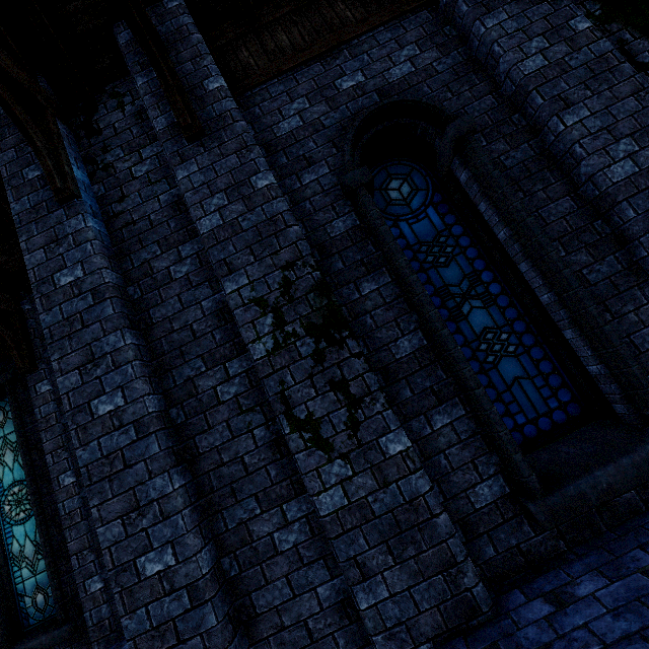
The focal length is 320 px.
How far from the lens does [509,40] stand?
3.57 meters

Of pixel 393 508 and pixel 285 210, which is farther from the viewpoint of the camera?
pixel 285 210

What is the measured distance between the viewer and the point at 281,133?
3.95m

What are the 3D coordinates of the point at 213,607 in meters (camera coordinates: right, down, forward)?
(-0.93, 2.38, 2.73)

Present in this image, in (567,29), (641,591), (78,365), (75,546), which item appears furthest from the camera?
(75,546)

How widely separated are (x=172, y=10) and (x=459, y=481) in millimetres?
6429

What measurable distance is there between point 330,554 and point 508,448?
1850 mm

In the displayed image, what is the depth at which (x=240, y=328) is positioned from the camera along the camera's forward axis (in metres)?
3.21

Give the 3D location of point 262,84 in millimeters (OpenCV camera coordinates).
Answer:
(-793, -3049, 4125)

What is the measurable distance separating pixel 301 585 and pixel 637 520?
9.66ft

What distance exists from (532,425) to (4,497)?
9936 mm

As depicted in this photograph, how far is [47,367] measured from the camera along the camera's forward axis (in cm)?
689

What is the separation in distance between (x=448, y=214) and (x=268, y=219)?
7.28 feet

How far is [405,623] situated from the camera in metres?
2.56

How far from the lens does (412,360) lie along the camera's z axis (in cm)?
325

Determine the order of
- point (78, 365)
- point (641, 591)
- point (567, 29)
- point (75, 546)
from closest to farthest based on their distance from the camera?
point (641, 591)
point (78, 365)
point (567, 29)
point (75, 546)

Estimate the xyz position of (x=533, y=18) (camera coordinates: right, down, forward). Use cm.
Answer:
(232, -339, 360)

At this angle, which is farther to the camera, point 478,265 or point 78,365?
point 478,265

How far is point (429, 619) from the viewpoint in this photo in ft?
8.36

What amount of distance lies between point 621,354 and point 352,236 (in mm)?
2695

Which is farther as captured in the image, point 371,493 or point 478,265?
point 478,265

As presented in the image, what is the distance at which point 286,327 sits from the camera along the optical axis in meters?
3.15

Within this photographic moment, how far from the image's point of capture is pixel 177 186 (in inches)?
155
